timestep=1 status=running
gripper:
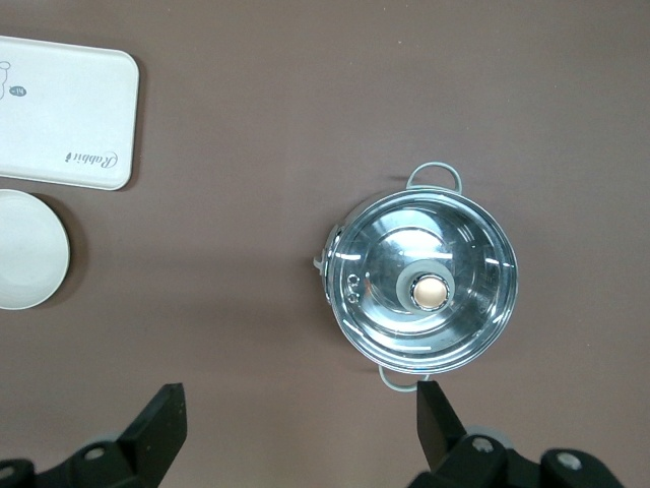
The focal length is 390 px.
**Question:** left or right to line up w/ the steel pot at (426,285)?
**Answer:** In this image, the steel pot at (426,285) sits on the gripper's right.

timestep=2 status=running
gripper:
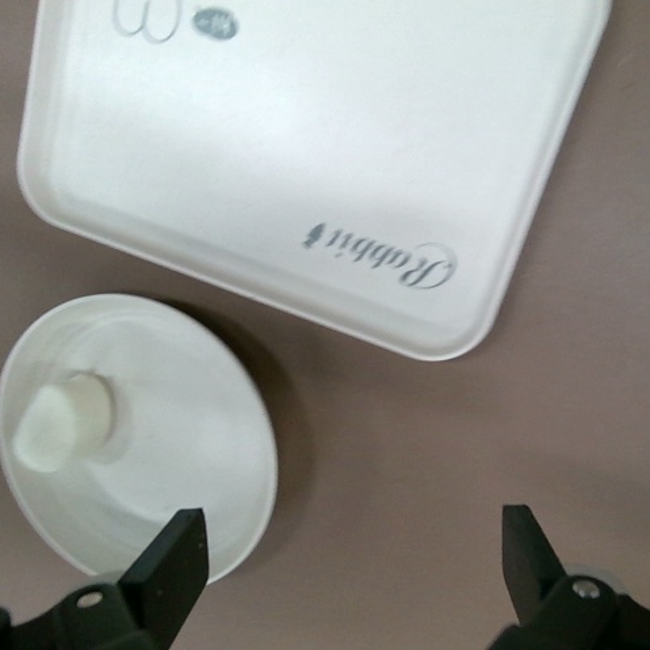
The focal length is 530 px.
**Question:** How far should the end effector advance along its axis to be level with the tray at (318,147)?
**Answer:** Measured along the approach axis, the fingertips are short of the tray at (318,147) by 149 mm.

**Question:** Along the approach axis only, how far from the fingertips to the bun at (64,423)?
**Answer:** Only counting the approach direction, the bun at (64,423) is forward of the fingertip plane by 150 mm.

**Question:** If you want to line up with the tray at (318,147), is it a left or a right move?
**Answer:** To grasp the tray at (318,147), the jaws have to slide left.

